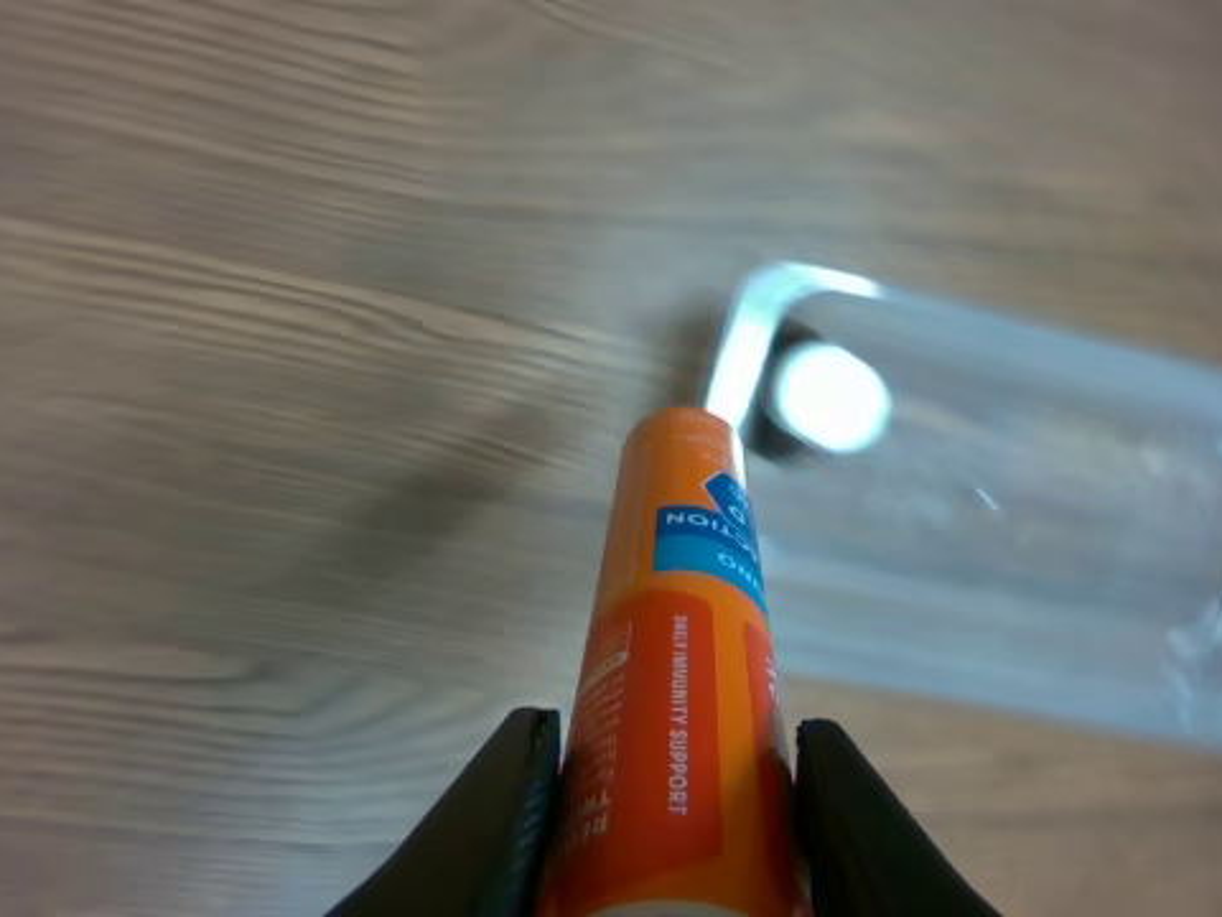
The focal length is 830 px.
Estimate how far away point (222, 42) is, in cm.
31.8
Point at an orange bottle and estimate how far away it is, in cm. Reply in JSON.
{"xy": [670, 849], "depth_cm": 7.2}
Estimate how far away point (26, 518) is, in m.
0.33
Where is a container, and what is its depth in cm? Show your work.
Pixel: (1139, 543)
Endpoints: (1049, 716), (1133, 351)
Apparent span = √((1133 − 1049)² + (716 − 351)²) = 375 px
Real span ≈ 18.3 cm
Depth = focal length × real span ÷ apparent span = 830 × 18.3 ÷ 375 = 40.5 cm
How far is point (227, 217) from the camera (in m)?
0.33
